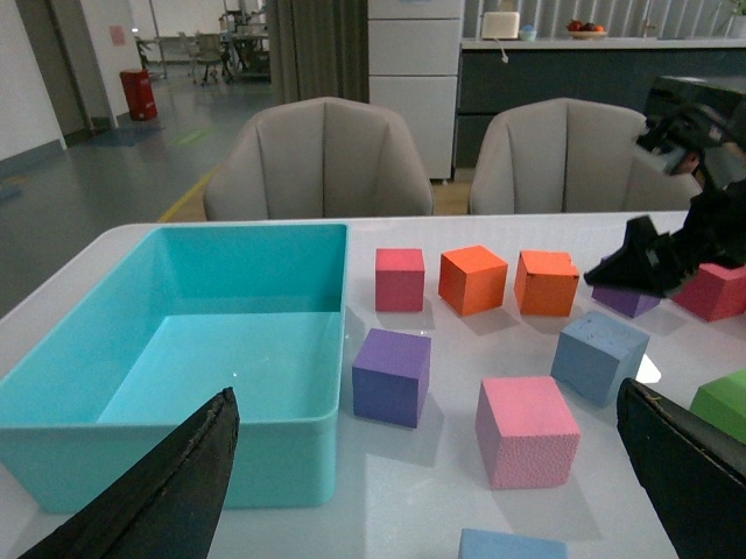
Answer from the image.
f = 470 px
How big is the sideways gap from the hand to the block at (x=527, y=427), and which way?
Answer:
10.3 cm to the right, roughly.
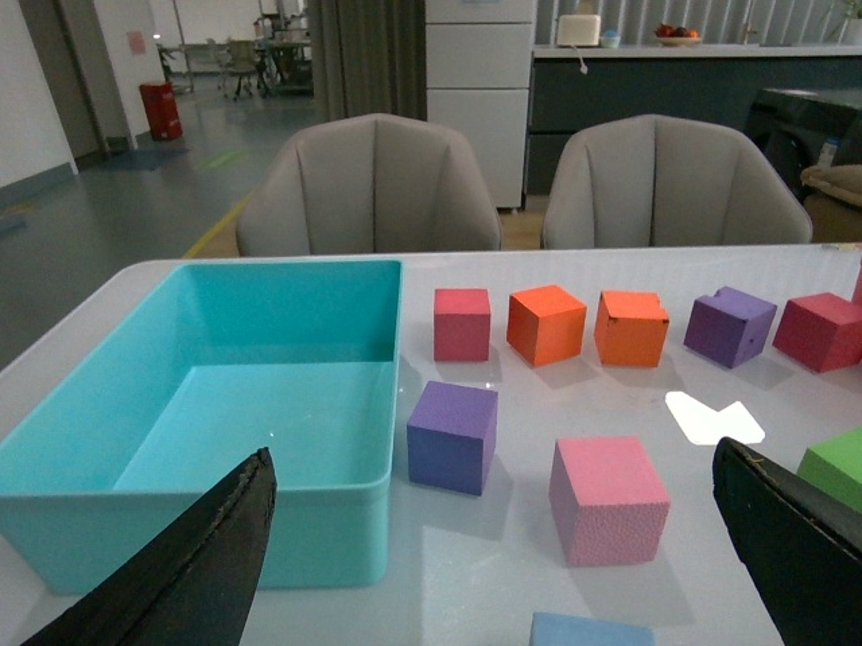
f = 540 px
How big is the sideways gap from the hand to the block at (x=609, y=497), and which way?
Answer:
10.3 cm to the right, roughly.
